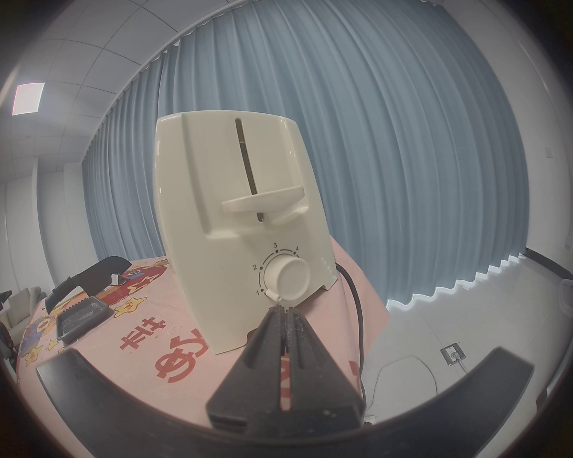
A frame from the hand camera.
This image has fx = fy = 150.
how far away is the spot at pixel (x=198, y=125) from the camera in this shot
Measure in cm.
7.6 centimeters or so.
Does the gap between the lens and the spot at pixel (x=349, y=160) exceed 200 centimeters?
No
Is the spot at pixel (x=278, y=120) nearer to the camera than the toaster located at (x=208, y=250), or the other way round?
The toaster located at (x=208, y=250), by the look of it.
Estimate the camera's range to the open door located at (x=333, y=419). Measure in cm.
There isn't an open door in this view.
